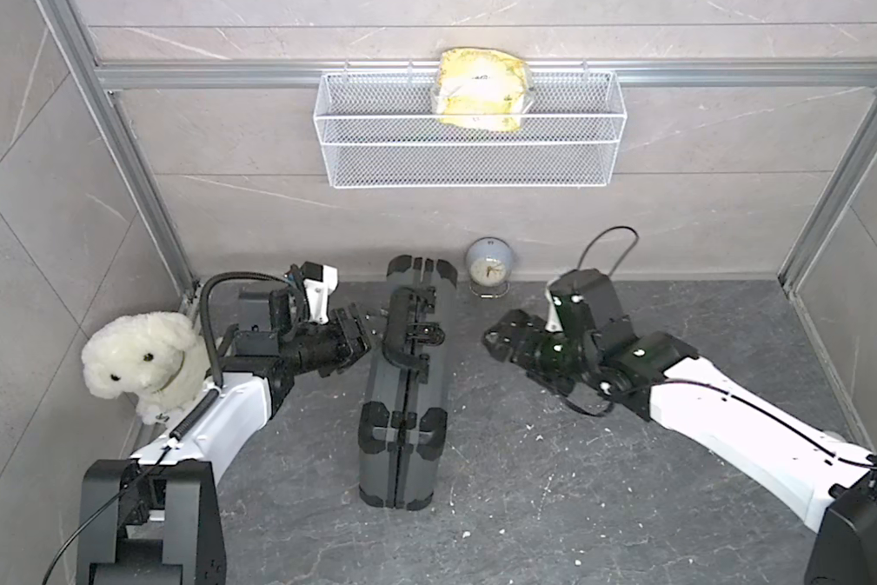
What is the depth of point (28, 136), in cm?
82.5
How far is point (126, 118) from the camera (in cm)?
100.4
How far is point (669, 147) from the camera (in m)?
1.05
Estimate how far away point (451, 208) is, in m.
1.14
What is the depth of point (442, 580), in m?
0.87
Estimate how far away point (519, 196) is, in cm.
112.0
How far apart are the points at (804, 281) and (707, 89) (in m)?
0.49
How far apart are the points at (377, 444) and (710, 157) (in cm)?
74.0
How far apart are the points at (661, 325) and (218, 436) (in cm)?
85.1
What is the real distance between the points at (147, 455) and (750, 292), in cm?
109.8
